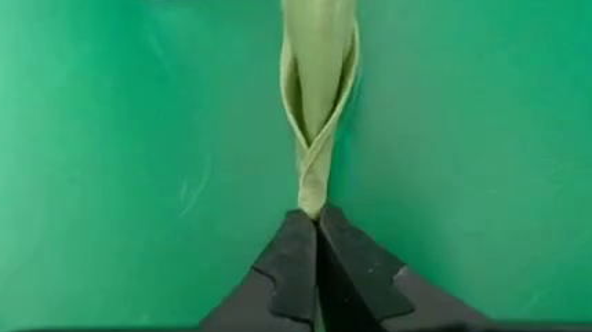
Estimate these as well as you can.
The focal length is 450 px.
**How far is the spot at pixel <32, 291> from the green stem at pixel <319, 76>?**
As the crow flies, the spot at pixel <32, 291> to the green stem at pixel <319, 76> is 10.7 cm.

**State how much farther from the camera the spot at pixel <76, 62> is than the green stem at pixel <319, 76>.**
Relative to the camera, the spot at pixel <76, 62> is deeper than the green stem at pixel <319, 76> by 2.3 cm.

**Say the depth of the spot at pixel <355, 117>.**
In this image, the depth of the spot at pixel <355, 117> is roughly 12.5 cm.

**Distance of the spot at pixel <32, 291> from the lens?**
From the viewpoint of this photo, the spot at pixel <32, 291> is 13.1 cm away.

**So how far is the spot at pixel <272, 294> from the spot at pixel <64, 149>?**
Taking depth into account, the spot at pixel <272, 294> and the spot at pixel <64, 149> are 10.2 cm apart.

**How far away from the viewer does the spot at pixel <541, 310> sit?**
The camera is separated from the spot at pixel <541, 310> by 11.2 cm.

